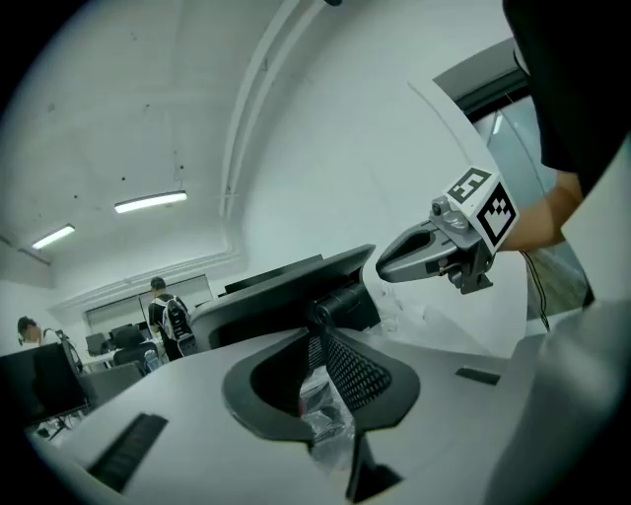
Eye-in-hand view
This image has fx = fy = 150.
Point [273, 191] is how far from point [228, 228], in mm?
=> 2134 mm
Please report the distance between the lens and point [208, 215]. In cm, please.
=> 299.2 cm
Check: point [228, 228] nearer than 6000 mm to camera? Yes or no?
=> Yes
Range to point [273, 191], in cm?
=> 181.6 cm
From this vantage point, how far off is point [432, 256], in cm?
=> 14.4 cm
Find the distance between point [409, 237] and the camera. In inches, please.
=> 8.2 in
